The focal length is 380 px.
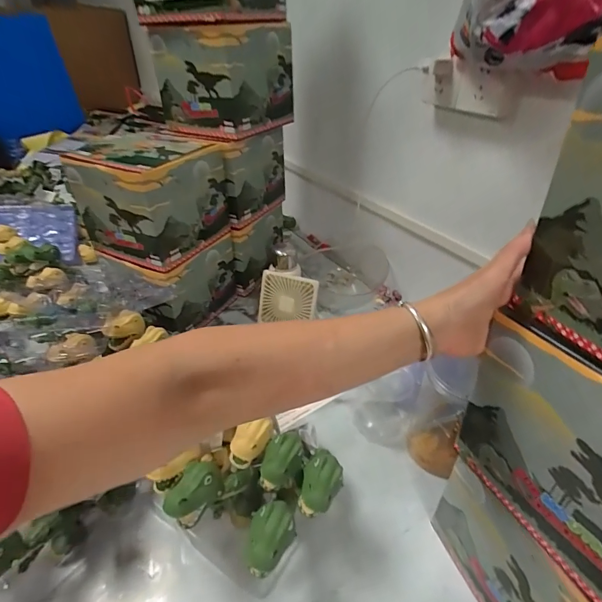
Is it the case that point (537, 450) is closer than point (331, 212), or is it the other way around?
point (537, 450)

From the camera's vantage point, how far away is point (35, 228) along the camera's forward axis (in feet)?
3.630

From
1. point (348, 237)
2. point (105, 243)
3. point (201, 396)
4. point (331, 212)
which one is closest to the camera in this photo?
point (201, 396)

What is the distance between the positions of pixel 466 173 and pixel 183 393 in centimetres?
108.2

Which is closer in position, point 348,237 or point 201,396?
point 201,396

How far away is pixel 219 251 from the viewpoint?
0.874 meters

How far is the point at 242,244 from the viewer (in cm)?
93.1

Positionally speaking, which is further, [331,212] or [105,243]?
[331,212]

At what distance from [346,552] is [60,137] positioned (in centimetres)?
205.8

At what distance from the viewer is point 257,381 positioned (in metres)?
0.253

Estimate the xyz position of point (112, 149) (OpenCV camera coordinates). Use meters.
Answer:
(-0.355, -0.284, 0.706)

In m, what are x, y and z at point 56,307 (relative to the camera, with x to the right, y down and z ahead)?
(-0.436, 0.012, 0.670)

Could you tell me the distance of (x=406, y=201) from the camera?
4.084 ft

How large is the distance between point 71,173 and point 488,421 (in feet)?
2.496

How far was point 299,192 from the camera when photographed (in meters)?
1.261

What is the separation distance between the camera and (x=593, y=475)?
28.8 cm

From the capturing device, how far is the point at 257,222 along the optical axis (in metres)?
0.949

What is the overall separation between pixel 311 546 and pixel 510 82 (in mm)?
750

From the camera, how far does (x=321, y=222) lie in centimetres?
125.4

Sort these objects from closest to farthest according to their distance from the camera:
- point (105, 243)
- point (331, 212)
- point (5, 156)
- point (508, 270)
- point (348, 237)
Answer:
point (508, 270) → point (105, 243) → point (348, 237) → point (331, 212) → point (5, 156)

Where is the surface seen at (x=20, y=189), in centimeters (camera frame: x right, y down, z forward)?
(-101.3, -40.2, 135.8)

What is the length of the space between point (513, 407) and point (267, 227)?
77.5cm

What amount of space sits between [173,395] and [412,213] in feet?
3.923
